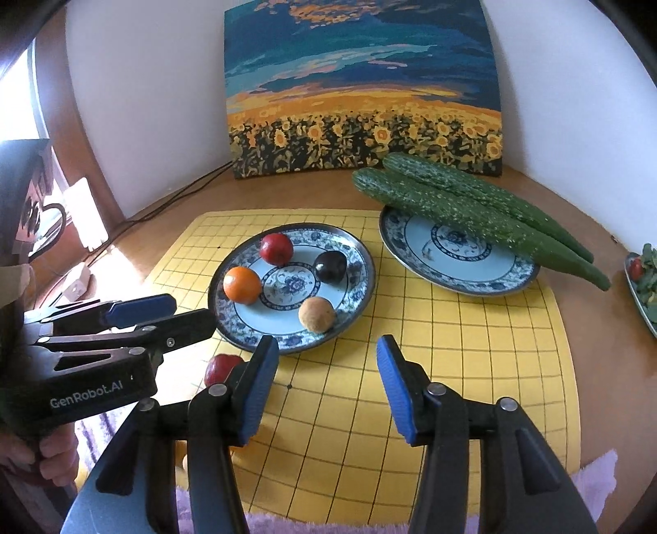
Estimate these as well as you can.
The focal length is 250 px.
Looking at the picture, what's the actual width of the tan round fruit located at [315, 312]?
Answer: 26 mm
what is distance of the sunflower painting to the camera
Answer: 328 mm
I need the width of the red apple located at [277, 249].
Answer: 31 mm
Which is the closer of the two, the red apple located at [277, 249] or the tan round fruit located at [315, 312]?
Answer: The tan round fruit
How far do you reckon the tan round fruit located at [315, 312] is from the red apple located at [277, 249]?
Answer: 81 mm
